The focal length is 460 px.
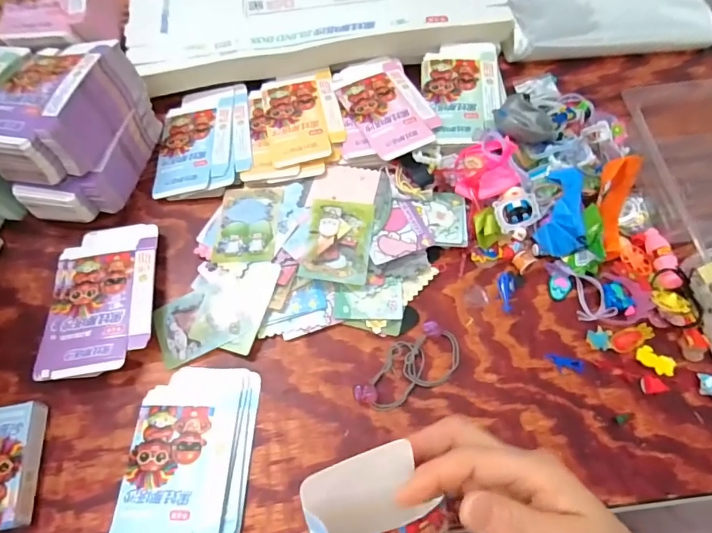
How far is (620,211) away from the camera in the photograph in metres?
0.46

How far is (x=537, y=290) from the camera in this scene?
439 mm

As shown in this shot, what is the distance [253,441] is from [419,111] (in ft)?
1.22

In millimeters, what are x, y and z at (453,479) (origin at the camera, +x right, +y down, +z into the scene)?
(51, 112, 244)

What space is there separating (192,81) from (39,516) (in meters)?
0.44

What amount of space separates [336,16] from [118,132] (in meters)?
0.28

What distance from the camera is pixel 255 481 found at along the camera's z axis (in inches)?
14.69

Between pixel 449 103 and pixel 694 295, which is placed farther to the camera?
pixel 449 103

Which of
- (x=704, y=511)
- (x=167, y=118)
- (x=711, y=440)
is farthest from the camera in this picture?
(x=167, y=118)

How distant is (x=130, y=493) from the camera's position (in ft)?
1.19

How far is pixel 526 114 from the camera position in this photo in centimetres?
49.2

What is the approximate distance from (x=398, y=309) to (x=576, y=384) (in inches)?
6.49

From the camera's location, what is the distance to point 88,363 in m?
0.40

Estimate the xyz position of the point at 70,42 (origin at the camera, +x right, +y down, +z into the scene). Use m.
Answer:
(-0.299, -0.234, 0.486)

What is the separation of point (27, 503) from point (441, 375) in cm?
34.6

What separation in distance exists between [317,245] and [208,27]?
314mm

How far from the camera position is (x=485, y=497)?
0.743 ft

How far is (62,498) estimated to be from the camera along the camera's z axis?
0.37 meters

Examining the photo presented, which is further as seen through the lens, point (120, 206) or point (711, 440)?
point (120, 206)

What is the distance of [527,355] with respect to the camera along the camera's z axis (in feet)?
1.35

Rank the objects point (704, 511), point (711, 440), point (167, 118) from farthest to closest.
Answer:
point (167, 118) > point (704, 511) > point (711, 440)

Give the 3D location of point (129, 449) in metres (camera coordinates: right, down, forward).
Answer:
(-0.187, 0.151, 0.383)

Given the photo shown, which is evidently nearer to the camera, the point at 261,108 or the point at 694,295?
the point at 694,295
